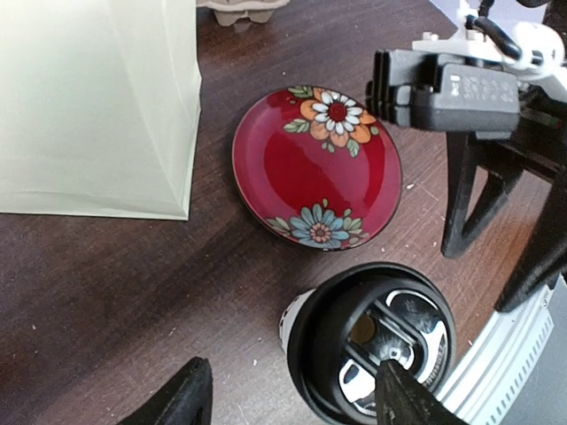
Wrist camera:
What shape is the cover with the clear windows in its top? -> Round
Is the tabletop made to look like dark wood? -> Yes, the tabletop has a dark brown wood look.
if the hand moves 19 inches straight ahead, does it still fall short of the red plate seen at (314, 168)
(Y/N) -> N.
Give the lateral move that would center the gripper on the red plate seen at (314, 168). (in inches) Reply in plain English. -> Taken left-right from the claw, the red plate seen at (314, 168) is located 0.7 inches to the right.
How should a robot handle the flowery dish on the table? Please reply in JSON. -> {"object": "flowery dish", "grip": "hold it gently by the rim", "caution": "its glossy surface may be slippery, so avoid squeezing hard or dropping it"}
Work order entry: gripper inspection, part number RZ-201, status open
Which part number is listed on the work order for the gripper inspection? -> RZ-201
